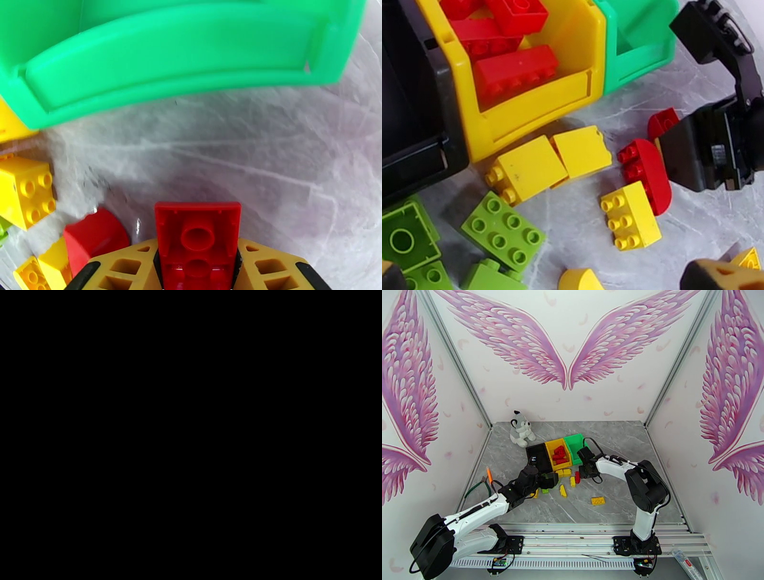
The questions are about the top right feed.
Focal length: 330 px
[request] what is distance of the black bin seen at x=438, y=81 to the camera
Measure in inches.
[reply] roughly 5.9 inches
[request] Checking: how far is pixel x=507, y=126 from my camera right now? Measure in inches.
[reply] roughly 7.9 inches
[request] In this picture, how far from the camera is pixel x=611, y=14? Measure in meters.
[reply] roughly 0.224 meters
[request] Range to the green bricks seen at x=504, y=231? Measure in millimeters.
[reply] roughly 195 millimeters
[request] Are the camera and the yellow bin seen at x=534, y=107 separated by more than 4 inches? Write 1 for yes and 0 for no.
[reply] 1
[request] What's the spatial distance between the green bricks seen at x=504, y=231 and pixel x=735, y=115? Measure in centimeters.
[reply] roughly 18.0 centimeters
